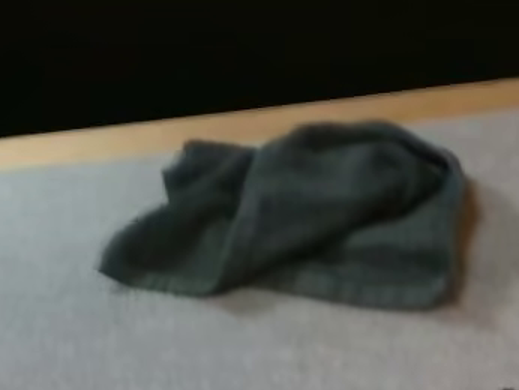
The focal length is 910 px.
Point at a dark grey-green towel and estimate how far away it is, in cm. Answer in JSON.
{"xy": [333, 212], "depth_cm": 59.5}
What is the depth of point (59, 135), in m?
0.830
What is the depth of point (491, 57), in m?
1.208
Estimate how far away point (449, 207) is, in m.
0.582
